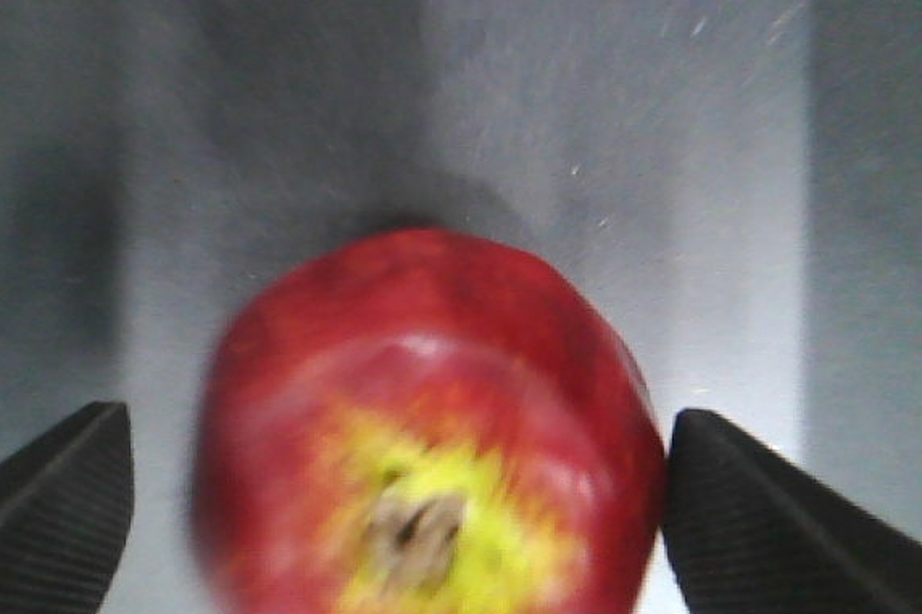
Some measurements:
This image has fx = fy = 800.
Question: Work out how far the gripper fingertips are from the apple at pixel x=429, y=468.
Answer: 1.9 centimeters

